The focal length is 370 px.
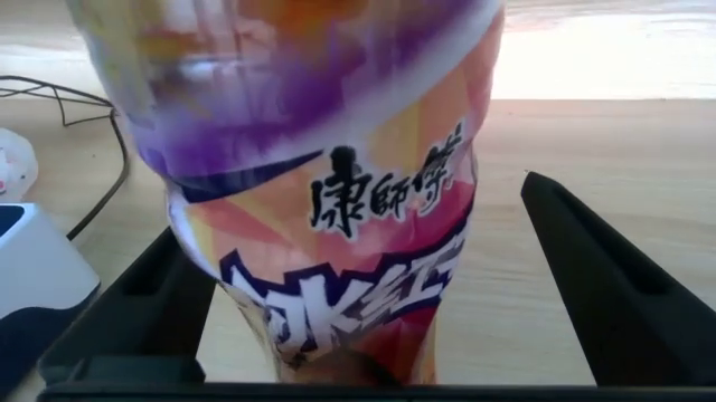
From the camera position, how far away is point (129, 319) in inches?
2.73

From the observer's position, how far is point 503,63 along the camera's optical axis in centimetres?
38.3

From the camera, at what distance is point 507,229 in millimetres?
244

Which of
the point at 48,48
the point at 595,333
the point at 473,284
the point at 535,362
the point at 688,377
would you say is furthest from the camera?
the point at 48,48

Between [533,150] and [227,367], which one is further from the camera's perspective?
[533,150]

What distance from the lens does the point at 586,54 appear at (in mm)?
361

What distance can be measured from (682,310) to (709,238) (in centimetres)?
21.5

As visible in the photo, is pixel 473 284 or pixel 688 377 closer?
pixel 688 377

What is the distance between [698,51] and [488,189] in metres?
0.263

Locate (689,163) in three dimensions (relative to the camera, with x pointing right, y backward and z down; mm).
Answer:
(263, -283, -30)

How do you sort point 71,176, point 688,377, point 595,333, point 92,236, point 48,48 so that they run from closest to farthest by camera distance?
point 688,377
point 595,333
point 92,236
point 71,176
point 48,48

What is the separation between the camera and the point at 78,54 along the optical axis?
0.517 meters

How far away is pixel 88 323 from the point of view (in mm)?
68

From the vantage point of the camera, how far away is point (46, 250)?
0.197 metres

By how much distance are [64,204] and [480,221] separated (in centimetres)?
36.3

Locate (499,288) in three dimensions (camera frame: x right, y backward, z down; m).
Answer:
(0.081, -0.204, 0.049)

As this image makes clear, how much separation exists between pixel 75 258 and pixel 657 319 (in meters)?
0.266

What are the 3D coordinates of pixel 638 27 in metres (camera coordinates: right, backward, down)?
(0.266, -0.338, -0.164)

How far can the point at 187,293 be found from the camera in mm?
84

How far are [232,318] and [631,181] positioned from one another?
0.298 meters

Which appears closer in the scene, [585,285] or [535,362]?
[585,285]

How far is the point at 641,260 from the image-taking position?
8.1 centimetres

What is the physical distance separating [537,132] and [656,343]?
0.318 metres
